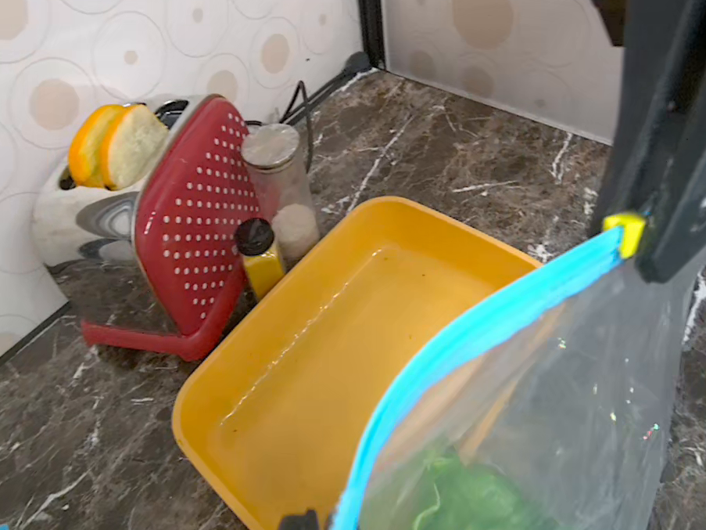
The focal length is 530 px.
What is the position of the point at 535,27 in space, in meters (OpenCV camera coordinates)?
(0.261, -0.324, 0.772)

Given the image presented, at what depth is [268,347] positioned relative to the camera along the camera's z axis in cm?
57.3

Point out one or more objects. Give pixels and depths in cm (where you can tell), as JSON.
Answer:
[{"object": "yellow slider", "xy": [626, 220], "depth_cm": 15.3}, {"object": "empty yellow tray", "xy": [343, 344], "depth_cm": 59.4}, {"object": "blue zip strip", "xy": [449, 351]}]

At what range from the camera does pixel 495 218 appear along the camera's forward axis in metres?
0.682

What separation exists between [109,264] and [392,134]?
0.469m

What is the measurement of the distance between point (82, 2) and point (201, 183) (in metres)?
0.259

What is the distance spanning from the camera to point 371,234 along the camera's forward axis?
64.2cm

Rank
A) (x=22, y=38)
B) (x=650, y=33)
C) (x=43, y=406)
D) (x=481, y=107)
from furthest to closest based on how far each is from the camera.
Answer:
(x=481, y=107) > (x=43, y=406) > (x=22, y=38) > (x=650, y=33)

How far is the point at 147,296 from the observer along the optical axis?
532mm

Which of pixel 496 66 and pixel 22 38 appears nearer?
pixel 22 38

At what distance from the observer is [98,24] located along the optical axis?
60.7cm

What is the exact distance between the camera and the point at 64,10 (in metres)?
0.572

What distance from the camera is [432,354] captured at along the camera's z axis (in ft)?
0.336

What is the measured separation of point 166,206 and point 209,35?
0.339 m

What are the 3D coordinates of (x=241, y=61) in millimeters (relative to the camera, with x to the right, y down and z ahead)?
(-175, -295, 790)

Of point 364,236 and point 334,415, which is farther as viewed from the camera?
point 364,236

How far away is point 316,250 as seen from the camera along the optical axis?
0.589 m

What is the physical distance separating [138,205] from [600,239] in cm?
44.1
